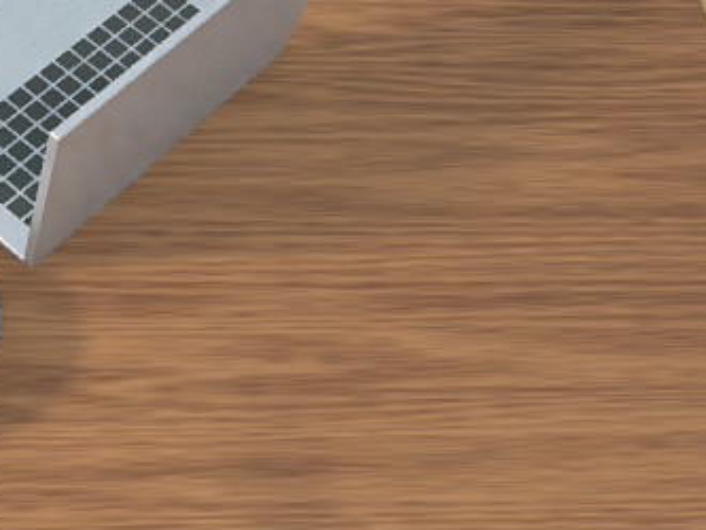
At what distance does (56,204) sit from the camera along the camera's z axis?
0.89 meters

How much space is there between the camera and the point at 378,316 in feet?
3.29

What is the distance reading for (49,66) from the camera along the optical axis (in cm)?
104.7

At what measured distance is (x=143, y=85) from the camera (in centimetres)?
85.3

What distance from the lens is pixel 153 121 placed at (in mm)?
940

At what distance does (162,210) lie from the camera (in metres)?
1.01
